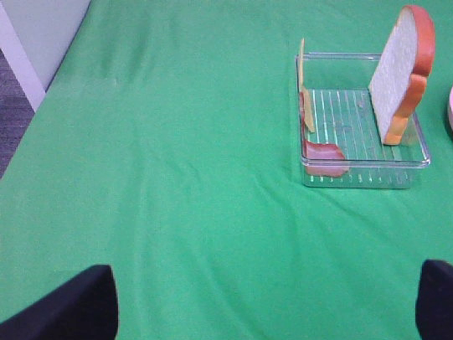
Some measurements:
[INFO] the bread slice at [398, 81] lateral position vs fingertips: 0.153 m right
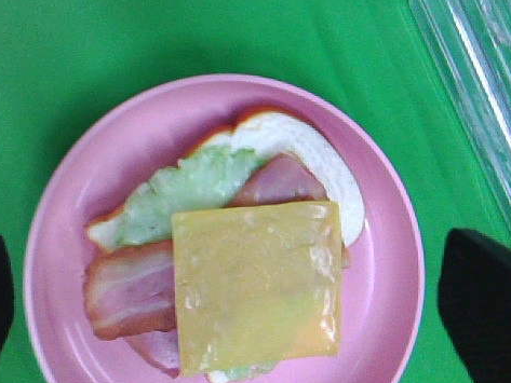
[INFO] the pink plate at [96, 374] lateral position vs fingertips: 0.064 m left
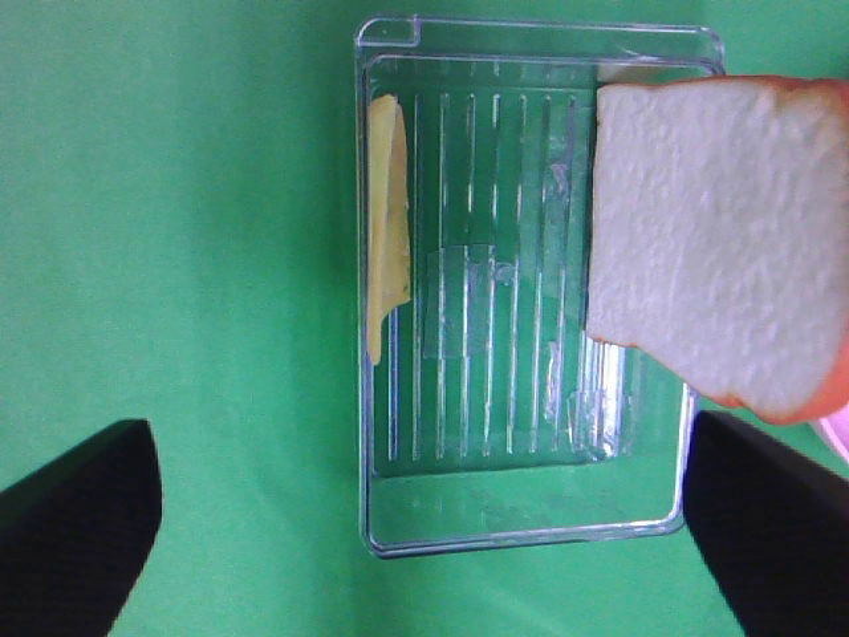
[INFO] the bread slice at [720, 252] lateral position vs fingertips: 0.097 m right
